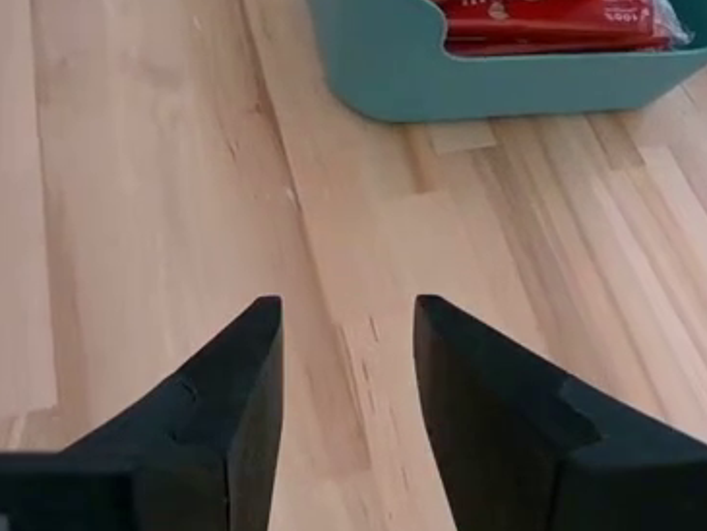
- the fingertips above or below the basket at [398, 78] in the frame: below
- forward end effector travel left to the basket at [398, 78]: 9.9 in
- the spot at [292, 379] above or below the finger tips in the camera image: below
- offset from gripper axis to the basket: 1.8 in to the right, 0.1 in up
